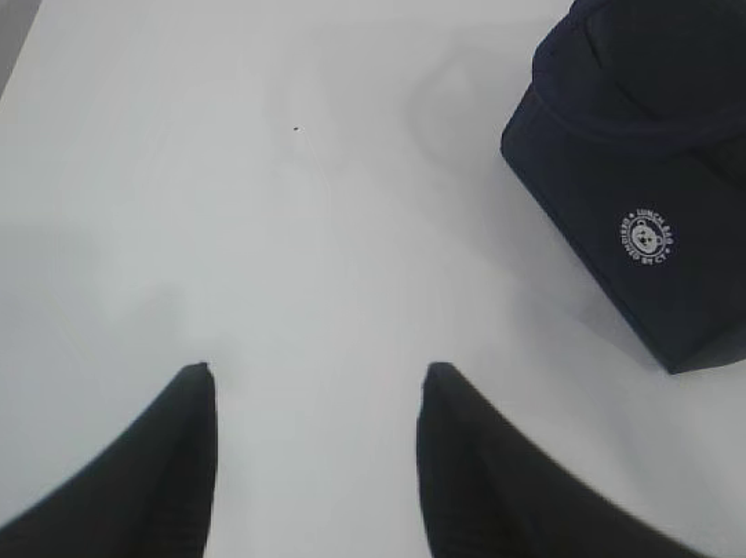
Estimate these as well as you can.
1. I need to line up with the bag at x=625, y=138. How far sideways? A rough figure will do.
6in right
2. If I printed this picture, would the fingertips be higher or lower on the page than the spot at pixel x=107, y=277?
lower
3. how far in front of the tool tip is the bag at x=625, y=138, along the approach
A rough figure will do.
10in
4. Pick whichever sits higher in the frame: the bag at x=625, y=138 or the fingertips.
the bag at x=625, y=138
